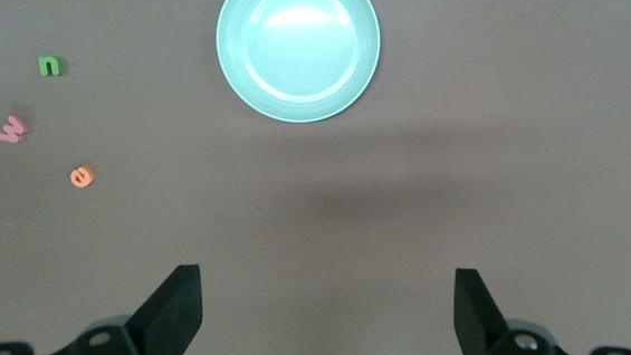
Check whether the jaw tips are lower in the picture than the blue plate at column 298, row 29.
yep

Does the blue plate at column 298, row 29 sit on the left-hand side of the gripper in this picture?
yep

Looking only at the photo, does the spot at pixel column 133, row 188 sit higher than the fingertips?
yep

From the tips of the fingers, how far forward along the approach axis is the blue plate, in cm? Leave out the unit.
40.0

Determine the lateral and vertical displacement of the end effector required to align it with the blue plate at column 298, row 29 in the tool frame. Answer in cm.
left 6.3 / up 12.9

